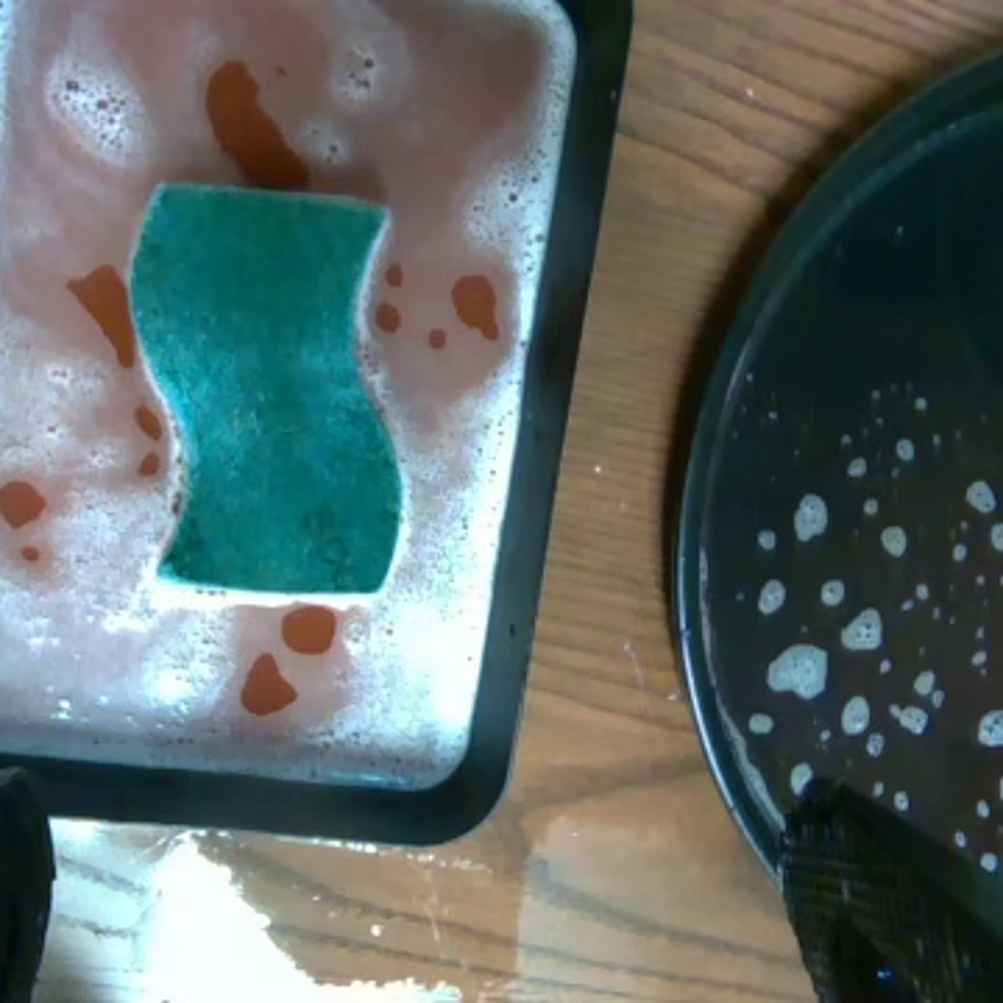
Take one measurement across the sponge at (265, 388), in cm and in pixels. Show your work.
Actual size: about 11.8 cm
Endpoints: (255, 194), (276, 592)
Size in pixels = sqrt((276 - 255)^2 + (592 - 194)^2) = 399 px
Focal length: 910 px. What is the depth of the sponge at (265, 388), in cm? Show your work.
Distance from the camera = focal length * actual size / size in pixels = 910 * 11.8 / 399 = 26.9 cm
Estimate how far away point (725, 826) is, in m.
0.324
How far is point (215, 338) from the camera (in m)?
0.260
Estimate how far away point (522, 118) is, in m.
0.282
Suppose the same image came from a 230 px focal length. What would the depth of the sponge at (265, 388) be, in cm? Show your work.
Distance from the camera = focal length * actual size / size in pixels = 230 * 11.8 / 399 = 6.8 cm
